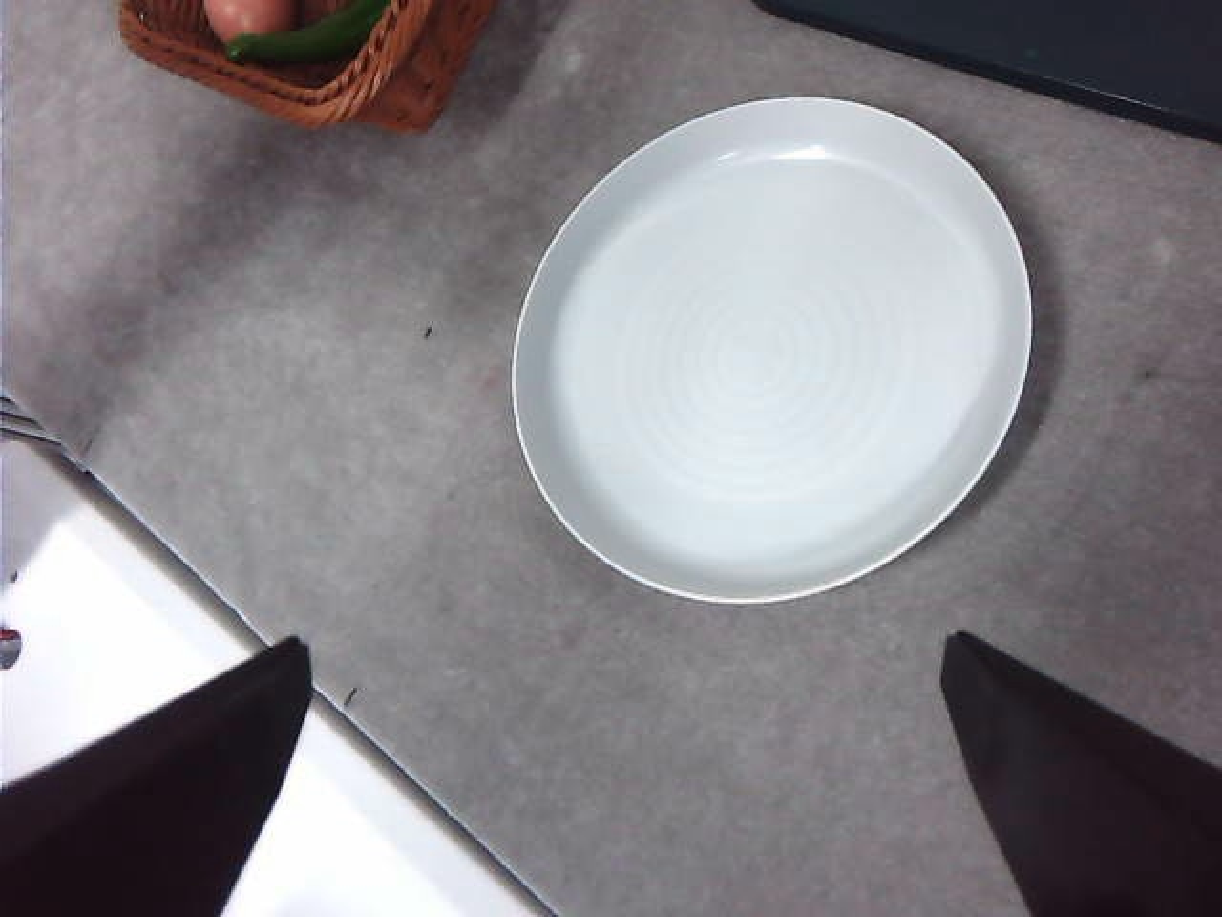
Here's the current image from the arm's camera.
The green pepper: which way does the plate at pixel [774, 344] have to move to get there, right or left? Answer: left
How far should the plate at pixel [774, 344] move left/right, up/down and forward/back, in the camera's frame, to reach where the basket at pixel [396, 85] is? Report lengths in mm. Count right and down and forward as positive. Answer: [-154, -121, +61]
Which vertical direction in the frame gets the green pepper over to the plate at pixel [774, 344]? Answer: down
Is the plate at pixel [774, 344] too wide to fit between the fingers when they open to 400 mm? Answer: No.
